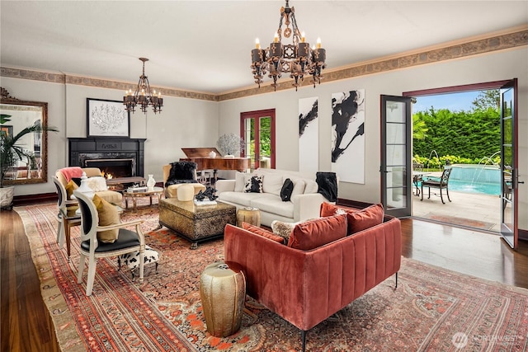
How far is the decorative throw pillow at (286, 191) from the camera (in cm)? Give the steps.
Edge pixels: (289, 178), (283, 201)
Real size ≈ 37.4 cm
Apparent size = √((289 − 283)² + (201 − 178)²) = 24 px
Focal length ≈ 310 px
Distance from the camera = focal length × real size ÷ apparent size = 310 × 37.4 ÷ 24 = 483.1 cm
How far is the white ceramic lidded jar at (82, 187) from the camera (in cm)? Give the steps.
Edge pixels: (83, 171), (83, 195)
Real size ≈ 26.9 cm
Apparent size = 195 − 171 = 24 px
Distance from the camera = focal length × real size ÷ apparent size = 310 × 26.9 ÷ 24 = 347.5 cm
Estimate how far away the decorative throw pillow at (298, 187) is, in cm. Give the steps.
Edge pixels: (294, 179), (292, 198)
Real size ≈ 30.0 cm
Apparent size = √((294 − 292)² + (198 − 179)²) = 19 px
Distance from the camera = focal length × real size ÷ apparent size = 310 × 30.0 ÷ 19 = 489.5 cm
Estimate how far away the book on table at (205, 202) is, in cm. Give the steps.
Edge pixels: (194, 203), (217, 202)
Real size ≈ 32.5 cm
Apparent size = √((217 − 194)² + (203 − 202)²) = 23 px
Distance from the camera = focal length × real size ÷ apparent size = 310 × 32.5 ÷ 23 = 438.0 cm
